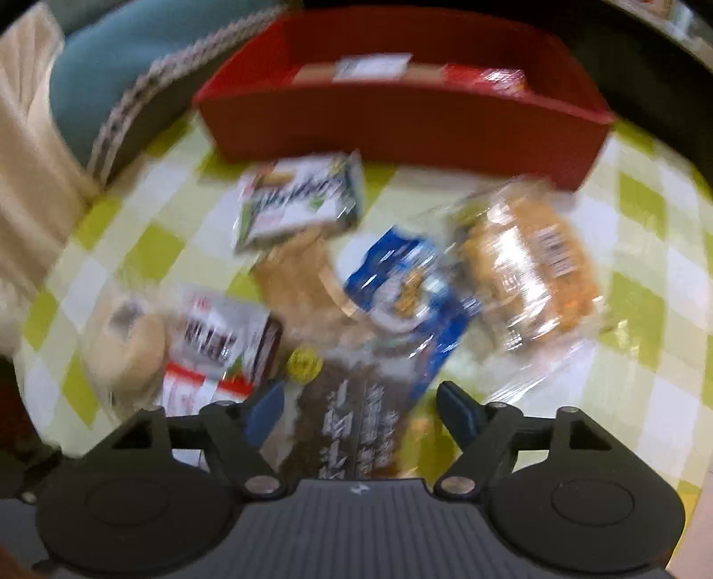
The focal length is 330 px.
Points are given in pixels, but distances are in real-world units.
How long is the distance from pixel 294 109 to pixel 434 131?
0.294 ft

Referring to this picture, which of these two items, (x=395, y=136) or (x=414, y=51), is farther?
(x=414, y=51)

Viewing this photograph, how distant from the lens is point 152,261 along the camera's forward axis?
215 millimetres

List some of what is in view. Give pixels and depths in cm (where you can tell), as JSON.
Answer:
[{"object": "blue packet", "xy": [401, 285], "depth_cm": 17.1}, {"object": "clear-wrapped orange cake", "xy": [530, 262]}, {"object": "red box", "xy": [401, 129], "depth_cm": 18.6}]

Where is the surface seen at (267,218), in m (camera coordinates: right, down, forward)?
(-0.057, -0.056, 0.195)

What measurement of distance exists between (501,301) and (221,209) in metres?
0.198

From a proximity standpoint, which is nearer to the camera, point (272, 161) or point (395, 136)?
point (395, 136)

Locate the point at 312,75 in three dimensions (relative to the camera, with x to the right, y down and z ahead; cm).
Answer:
(-4.9, -24.5, 28.3)

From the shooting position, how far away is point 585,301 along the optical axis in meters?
0.147

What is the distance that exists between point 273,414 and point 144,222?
0.219m

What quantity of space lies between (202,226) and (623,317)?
29.7 cm

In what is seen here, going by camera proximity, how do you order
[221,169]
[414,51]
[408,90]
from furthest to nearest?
[414,51]
[221,169]
[408,90]

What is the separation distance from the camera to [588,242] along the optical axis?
184mm

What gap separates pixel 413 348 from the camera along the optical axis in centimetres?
15.8

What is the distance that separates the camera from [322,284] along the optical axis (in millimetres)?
175

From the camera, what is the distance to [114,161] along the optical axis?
23.1cm

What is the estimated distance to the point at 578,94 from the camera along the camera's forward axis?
0.168 meters

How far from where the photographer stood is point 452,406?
112mm
